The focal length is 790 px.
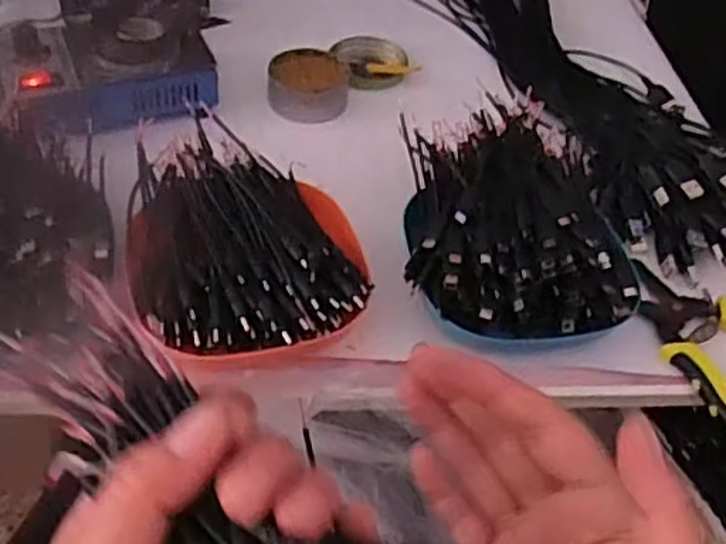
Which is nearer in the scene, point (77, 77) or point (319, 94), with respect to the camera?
point (77, 77)

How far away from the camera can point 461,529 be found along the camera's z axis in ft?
1.072

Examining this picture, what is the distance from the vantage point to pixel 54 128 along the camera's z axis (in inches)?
20.16

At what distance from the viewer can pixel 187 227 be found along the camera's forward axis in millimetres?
464

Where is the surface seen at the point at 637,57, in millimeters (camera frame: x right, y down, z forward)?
(253, -198, 732)

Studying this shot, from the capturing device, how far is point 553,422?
0.287 meters

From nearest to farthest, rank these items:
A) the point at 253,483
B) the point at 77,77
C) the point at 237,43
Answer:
the point at 253,483 → the point at 77,77 → the point at 237,43

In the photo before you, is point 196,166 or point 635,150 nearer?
point 196,166

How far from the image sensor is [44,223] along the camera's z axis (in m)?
0.434

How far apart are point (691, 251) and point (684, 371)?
0.306 ft

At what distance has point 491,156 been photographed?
0.494 meters

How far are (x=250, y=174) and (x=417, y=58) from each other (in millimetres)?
256

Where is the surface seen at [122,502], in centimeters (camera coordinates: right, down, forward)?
(-6.5, 6.2, 21.5)

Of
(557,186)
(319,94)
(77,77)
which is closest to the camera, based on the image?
(557,186)

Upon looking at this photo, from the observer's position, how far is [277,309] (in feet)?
1.419

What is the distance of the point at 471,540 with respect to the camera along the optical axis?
326 millimetres

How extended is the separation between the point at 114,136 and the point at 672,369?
1.279 feet

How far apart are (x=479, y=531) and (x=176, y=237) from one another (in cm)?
24.2

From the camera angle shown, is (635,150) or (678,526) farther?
(635,150)

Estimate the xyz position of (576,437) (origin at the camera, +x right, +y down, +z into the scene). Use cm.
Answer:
(7.7, 5.9, 28.5)

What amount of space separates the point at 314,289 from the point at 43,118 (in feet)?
0.729

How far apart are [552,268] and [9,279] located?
0.289 meters

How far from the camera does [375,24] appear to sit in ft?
2.383
